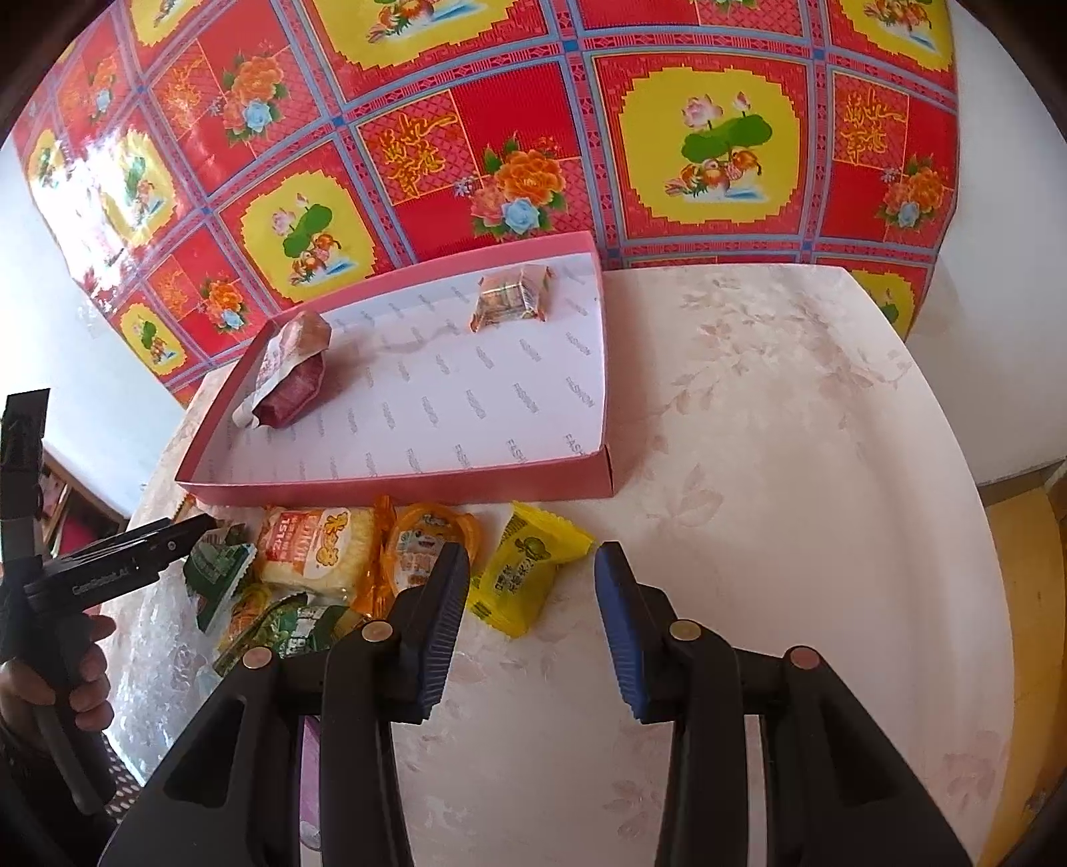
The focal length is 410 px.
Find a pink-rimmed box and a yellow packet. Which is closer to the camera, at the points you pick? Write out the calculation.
Pink-rimmed box: at (435, 411), depth ≈ 21.2 cm
Yellow packet: at (509, 594), depth ≈ 13.2 cm
Compare the depths: 13.2 < 21.2
Answer: yellow packet
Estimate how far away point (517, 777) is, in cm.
10.5
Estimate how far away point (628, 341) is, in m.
0.210
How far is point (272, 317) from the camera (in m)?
0.293
